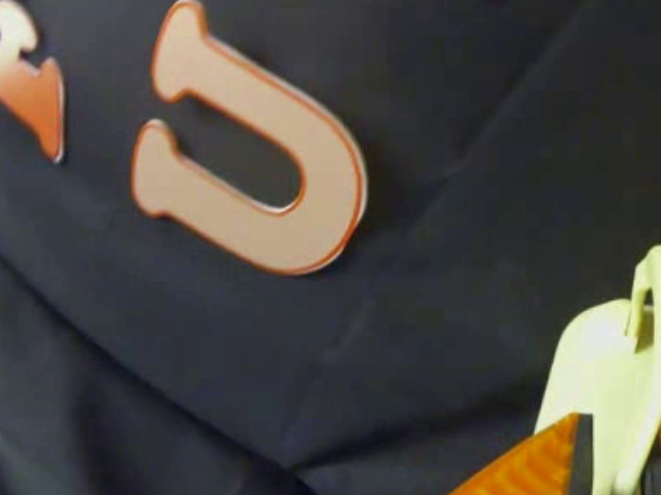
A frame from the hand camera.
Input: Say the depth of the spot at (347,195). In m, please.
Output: 0.657
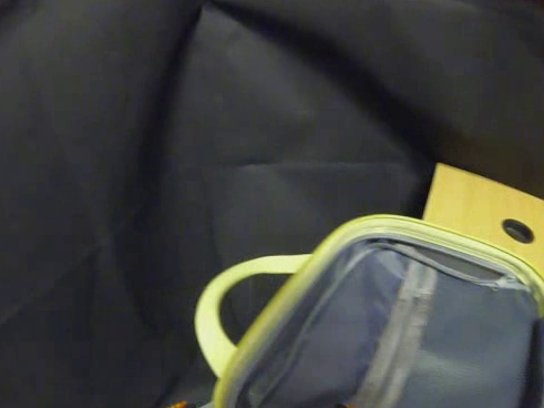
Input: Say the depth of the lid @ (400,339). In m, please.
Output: 0.270
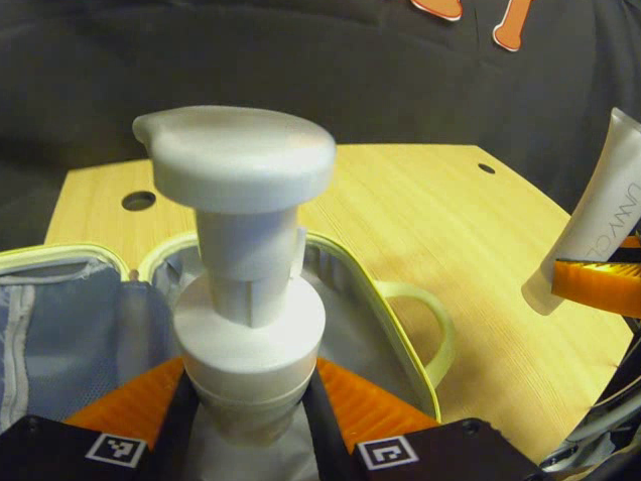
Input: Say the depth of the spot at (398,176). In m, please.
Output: 0.652
